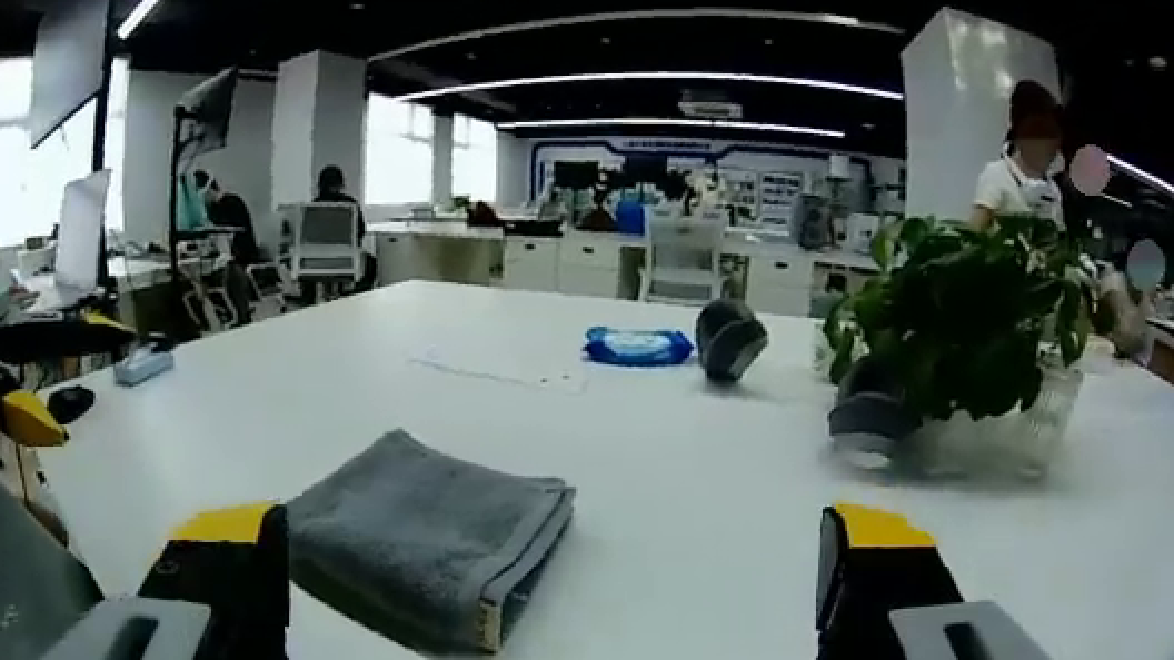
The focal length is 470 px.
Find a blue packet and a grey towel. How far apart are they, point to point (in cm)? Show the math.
Blue packet: at (608, 345), depth ≈ 74.9 cm
Grey towel: at (419, 541), depth ≈ 27.4 cm
Difference in the image plane ≈ 20.9 cm
Depth difference = 74.9 - 27.4 = 47.5 cm
Total distance = √(difference in the image plane² + depth difference²) = √(20.9² + 47.5²) = 51.9 cm
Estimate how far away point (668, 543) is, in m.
0.326
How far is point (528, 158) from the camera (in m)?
5.785
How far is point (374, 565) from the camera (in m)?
0.247
